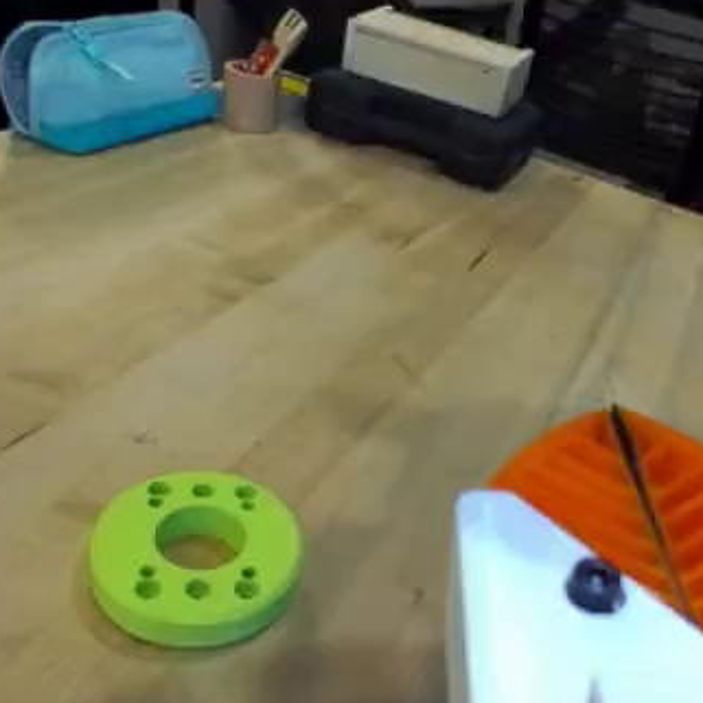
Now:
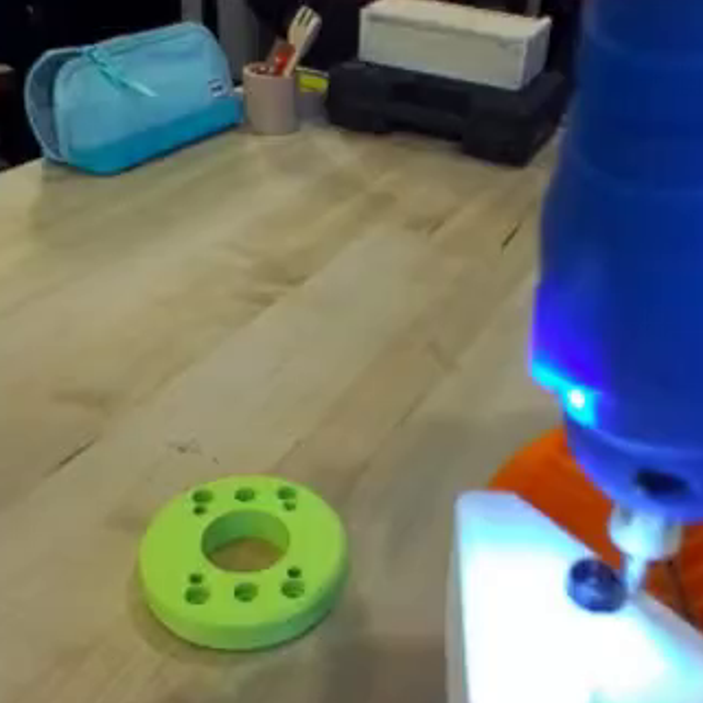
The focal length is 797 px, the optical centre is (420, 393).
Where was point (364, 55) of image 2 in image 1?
[348, 65]
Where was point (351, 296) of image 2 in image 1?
[319, 301]
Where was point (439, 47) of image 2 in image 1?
[422, 65]
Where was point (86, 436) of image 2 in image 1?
[38, 418]
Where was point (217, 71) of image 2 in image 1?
[199, 63]
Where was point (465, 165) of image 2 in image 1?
[439, 184]
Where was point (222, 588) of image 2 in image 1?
[173, 583]
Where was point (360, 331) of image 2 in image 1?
[326, 337]
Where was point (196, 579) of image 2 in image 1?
[146, 572]
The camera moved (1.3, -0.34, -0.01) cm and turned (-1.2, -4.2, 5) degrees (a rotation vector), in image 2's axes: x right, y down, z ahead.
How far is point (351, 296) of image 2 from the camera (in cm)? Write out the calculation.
In image 1: (319, 301)
Lens distortion: small
With the camera's turn undone = (319, 301) rotated by (1.2, 4.2, -5) degrees = (369, 291)
Shift in x = 369 - 351 = 18 px
Pixels from centre = 369 - 420 = -51 px
Depth = (focal length * move right - pixels from centre * move ahead) / shift = (797 * 1.3 - (-51) * (-0.01)) / 18 = (1036.1 - 0.51) / 18 = 1035.59 / 18 = 57.5 cm
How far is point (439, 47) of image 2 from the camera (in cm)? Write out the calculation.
In image 1: (422, 65)
Lens distortion: small
With the camera's turn undone = (422, 65) rotated by (1.2, 4.2, -5) degrees = (451, 43)
Shift in x = 451 - 439 = 12 px
Pixels from centre = 451 - 420 = 31 px
Depth = (focal length * move right - pixels from centre * move ahead) / shift = (797 * 1.3 - 31 * (-0.01)) / 12 = (1036.1 - (-0.31)) / 12 = 1036.41 / 12 = 86.4 cm
